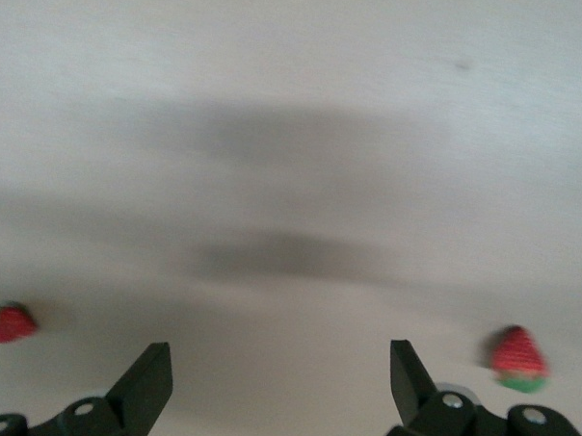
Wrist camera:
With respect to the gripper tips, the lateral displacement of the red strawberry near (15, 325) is 238 mm left.
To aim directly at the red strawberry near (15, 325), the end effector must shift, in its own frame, down.
